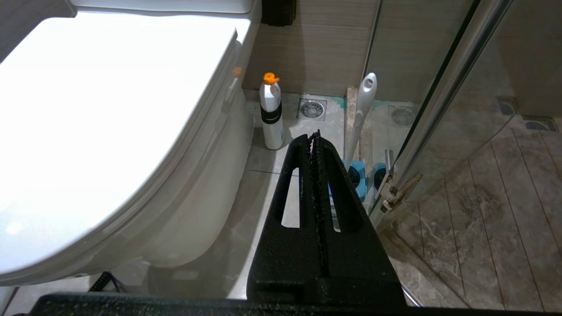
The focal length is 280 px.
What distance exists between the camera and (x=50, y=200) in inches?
13.03

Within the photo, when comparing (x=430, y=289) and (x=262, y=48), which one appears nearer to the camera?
(x=430, y=289)

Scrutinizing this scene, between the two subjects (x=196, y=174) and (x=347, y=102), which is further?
(x=347, y=102)

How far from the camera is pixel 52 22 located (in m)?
0.558

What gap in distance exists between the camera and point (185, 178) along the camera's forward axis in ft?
1.371

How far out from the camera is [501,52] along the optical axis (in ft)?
0.836

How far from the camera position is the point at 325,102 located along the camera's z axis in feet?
3.316

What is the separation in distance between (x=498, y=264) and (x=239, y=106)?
72.6cm

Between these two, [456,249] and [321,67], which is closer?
[456,249]

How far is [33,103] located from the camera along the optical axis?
426 mm

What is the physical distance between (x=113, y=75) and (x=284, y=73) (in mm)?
621

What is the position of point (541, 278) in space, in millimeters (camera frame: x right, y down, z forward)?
(608, 283, 659)

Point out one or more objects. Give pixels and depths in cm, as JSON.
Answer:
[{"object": "toilet bowl", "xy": [198, 211], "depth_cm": 59.4}, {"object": "orange cap", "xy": [269, 78], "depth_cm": 70.4}]

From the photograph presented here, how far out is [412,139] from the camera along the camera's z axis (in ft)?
1.197

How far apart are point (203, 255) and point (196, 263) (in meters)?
0.026

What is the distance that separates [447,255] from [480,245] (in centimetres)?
9.4

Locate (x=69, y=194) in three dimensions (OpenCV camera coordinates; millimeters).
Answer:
(-251, 43, 335)

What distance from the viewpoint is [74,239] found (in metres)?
0.302
